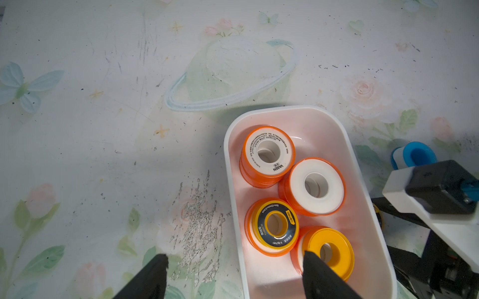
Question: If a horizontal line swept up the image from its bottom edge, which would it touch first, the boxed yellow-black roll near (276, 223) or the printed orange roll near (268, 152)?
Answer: the boxed yellow-black roll

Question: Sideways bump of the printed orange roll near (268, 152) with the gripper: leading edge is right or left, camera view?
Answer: right

